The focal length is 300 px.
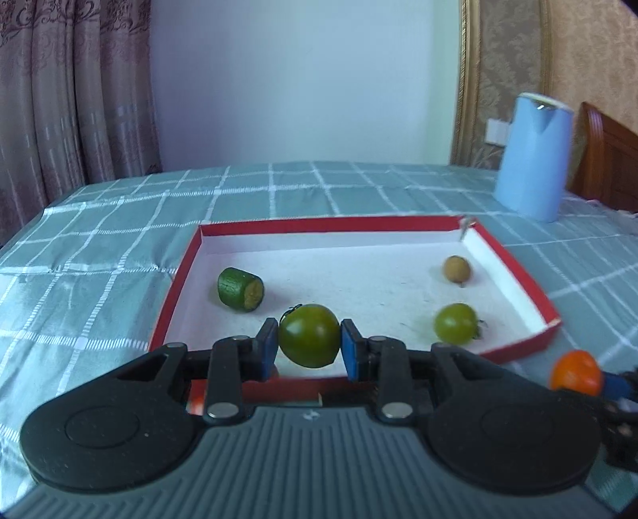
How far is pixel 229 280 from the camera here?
0.759ft

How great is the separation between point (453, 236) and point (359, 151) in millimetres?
856

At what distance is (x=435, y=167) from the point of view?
0.67 metres

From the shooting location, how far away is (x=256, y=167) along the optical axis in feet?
1.96

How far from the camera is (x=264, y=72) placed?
98.1cm

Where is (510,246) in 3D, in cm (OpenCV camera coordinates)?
(27.8, -1.0, 34.8)

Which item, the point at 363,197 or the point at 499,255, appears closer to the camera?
the point at 499,255

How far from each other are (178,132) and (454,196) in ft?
3.72

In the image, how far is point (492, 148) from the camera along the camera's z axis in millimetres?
918

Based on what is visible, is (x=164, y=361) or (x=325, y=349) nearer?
(x=164, y=361)

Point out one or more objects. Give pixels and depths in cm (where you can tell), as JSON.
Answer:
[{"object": "wooden chair", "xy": [610, 168]}, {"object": "lighter green tomato", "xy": [455, 323], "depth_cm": 19.9}, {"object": "brown longan", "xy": [457, 270], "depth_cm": 26.8}, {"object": "dark green tomato", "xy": [309, 335], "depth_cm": 13.9}, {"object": "red tray", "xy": [514, 264], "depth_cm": 25.7}]

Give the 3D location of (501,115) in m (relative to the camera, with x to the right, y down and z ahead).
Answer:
(0.697, -0.507, 0.844)

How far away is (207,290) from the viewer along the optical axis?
26.3 centimetres

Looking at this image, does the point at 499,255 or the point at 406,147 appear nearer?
the point at 499,255

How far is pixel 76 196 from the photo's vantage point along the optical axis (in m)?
0.51

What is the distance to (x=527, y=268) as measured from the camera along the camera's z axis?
30.5 cm

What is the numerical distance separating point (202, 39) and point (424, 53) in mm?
865

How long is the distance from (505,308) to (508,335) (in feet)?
0.13
